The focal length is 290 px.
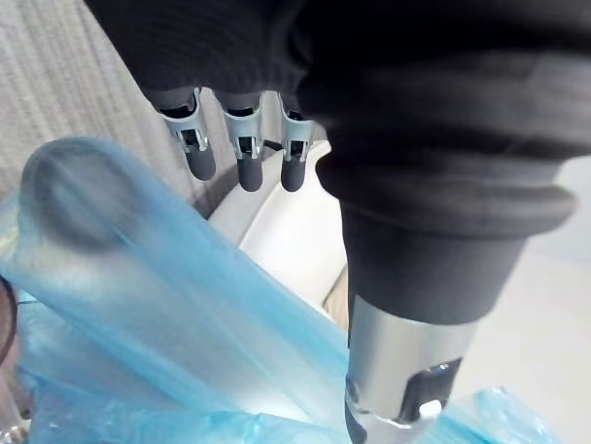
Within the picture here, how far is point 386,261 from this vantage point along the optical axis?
6.2 centimetres

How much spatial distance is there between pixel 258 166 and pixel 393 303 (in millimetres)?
132

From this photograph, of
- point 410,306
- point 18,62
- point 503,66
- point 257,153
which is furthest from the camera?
point 18,62

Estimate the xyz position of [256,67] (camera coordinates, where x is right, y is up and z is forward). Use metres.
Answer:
(-0.009, 0.034, 0.065)

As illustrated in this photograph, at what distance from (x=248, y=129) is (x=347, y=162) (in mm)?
108

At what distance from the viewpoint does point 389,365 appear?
0.073 m

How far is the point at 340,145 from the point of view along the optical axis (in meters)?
0.061

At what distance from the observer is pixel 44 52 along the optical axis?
0.495 m

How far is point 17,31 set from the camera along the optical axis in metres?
0.460

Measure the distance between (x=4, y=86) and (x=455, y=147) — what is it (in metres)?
0.660

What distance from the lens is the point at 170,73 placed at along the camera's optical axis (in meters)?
0.074

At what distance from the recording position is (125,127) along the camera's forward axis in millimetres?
629

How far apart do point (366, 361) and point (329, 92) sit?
6.6 centimetres

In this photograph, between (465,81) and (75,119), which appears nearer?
(465,81)

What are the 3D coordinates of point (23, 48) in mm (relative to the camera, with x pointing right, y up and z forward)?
(-428, 273, 472)

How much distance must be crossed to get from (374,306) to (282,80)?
0.184 ft

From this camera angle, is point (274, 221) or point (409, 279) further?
point (274, 221)

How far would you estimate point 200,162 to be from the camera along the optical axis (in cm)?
17.3

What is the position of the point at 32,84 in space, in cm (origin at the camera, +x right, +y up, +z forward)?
(-42.9, 22.4, 49.1)

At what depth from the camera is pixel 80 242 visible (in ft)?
0.772

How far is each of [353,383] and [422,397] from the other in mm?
19

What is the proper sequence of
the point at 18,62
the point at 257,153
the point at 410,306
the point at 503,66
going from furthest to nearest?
the point at 18,62 → the point at 257,153 → the point at 410,306 → the point at 503,66

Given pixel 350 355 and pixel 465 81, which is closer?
pixel 465 81
